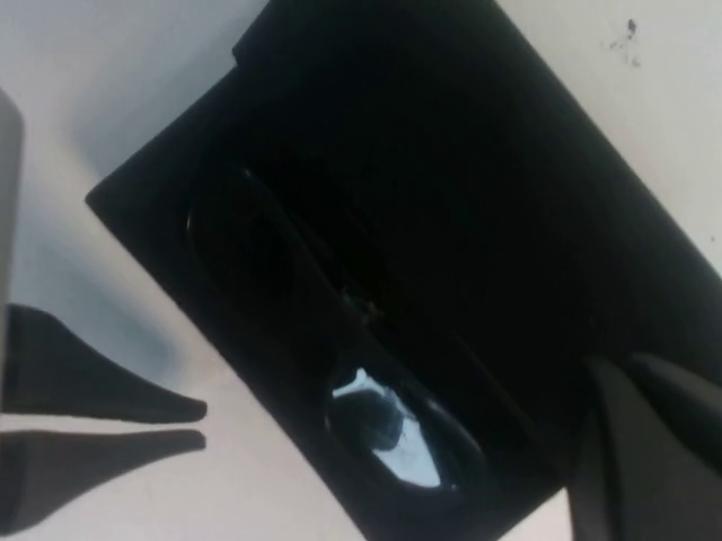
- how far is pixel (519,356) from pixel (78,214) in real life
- 17.5 cm
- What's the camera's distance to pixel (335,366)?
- 25.0 cm
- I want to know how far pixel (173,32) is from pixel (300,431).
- 15.8 cm
